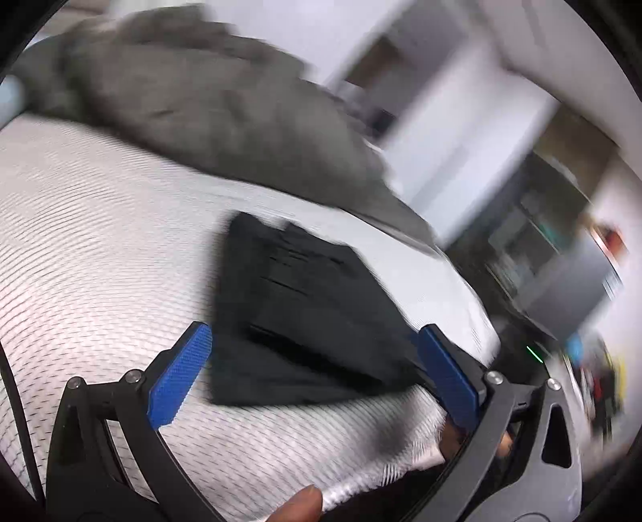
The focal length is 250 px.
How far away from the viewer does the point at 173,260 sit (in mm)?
253

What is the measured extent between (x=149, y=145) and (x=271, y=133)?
0.959ft

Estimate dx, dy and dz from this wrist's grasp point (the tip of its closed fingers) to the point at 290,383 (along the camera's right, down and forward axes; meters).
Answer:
(-0.027, 0.097, 0.097)

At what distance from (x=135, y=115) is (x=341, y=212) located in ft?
2.071

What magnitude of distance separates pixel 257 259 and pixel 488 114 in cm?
316.5

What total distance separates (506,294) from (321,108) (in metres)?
2.166

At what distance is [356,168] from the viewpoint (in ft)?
2.252

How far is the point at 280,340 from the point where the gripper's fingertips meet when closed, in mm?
138

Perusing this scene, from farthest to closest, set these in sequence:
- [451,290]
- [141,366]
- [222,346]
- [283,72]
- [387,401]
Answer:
[451,290] > [283,72] > [387,401] > [222,346] > [141,366]

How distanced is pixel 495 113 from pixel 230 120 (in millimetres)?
3045

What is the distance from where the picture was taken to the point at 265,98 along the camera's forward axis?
0.525m

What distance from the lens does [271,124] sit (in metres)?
0.535

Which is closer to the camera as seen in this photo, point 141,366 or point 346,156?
point 141,366

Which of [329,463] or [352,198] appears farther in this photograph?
[352,198]

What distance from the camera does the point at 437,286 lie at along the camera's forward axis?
78.4cm

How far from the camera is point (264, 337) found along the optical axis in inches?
9.63

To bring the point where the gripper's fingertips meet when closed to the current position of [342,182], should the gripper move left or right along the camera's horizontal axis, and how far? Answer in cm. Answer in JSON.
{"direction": "right", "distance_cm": 7.1}

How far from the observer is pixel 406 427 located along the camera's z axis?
27.3 cm

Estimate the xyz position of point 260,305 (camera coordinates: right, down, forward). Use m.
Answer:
(-0.063, 0.056, 0.266)

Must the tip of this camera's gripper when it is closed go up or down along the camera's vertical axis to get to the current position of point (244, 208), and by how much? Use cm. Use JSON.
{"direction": "up", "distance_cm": 12.4}

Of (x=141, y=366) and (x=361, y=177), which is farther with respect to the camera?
(x=361, y=177)

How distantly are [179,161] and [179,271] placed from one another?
1.069ft

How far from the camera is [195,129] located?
43.9cm

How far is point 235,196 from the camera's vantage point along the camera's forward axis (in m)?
0.460

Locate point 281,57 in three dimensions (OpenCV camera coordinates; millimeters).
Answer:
(-105, -591, 555)

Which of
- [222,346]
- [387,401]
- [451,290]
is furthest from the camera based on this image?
[451,290]

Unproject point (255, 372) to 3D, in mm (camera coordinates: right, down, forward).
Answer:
(-59, 113, 212)
